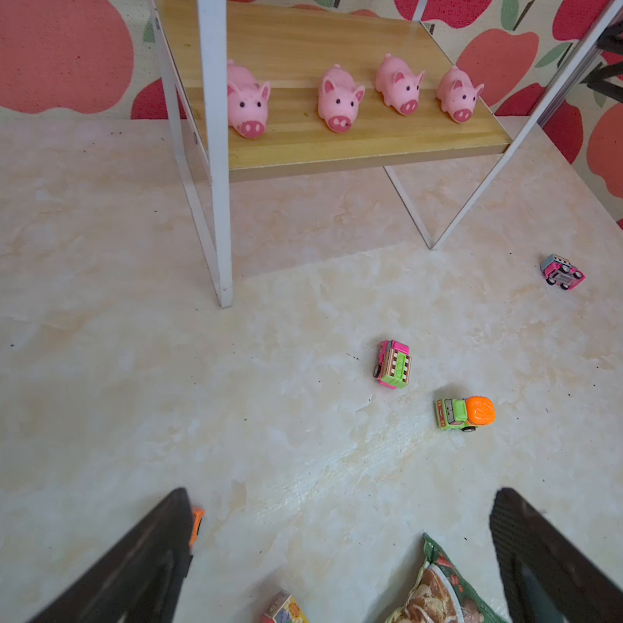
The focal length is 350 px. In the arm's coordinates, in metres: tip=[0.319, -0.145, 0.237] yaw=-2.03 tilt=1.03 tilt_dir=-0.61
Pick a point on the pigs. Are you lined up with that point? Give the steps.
Pigs: pixel (341, 100)
Where the gripper would land if lowered vertically: (270, 524)
Gap right in the picture ~ 0.011 m
Gap up in the picture ~ 0.250 m
Picture right, in the arm's axes = (cos(yaw), sin(yaw)) = (cos(-2.03), sin(-2.03)) = (-0.443, -0.896)
Picture up, in the arm's axes = (-sin(yaw), cos(yaw)) = (0.896, -0.443)
Move = gap right * picture right + gap up * picture up = 0.011 * (-0.443, -0.896) + 0.250 * (0.896, -0.443) = (0.219, -0.121) m
Goal = tip + move = (0.319, -0.145) + (0.219, -0.121) = (0.538, -0.266) m
Length of the move = sqrt(0.219**2 + (-0.121)**2) = 0.250 m
Lined up (within 0.02 m)? 0.250 >= 0.02, so no
